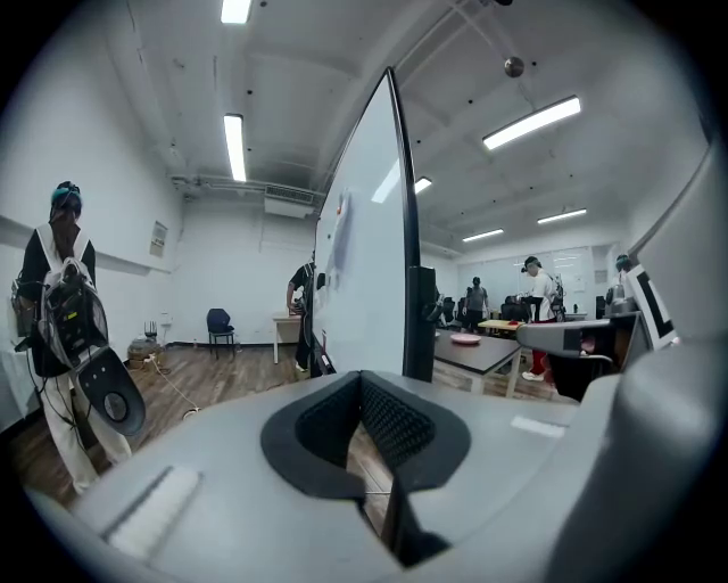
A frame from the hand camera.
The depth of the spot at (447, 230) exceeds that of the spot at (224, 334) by 3.0 metres.
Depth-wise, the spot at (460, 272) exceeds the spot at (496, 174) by 3.0 metres.
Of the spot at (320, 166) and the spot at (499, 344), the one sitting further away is the spot at (320, 166).
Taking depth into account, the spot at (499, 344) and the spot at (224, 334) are 3.6 metres apart.
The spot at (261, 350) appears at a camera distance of 2.9 metres.
